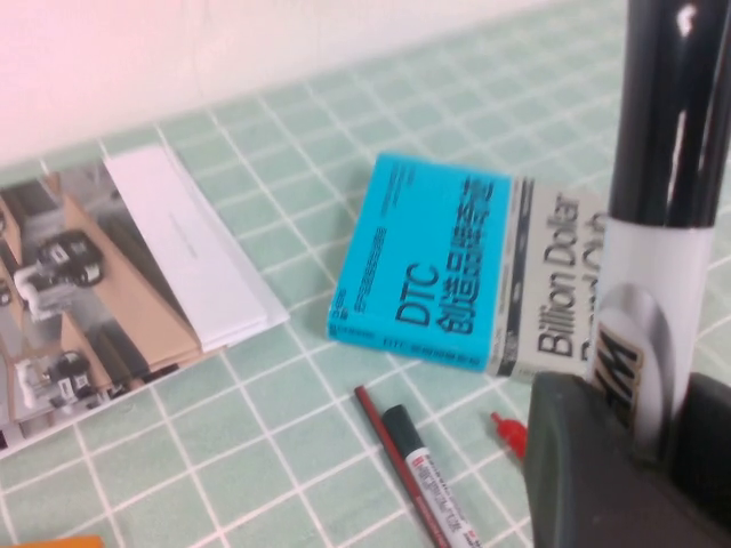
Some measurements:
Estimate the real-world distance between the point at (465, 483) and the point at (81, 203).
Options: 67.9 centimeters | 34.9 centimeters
34.9 centimeters
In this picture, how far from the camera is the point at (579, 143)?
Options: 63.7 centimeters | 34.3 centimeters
63.7 centimeters
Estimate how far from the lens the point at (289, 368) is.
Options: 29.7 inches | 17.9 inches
17.9 inches
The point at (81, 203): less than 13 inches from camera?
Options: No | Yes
No
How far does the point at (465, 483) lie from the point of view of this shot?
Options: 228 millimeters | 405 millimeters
405 millimeters
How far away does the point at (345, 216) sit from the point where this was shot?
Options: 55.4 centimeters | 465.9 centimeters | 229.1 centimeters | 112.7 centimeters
55.4 centimeters
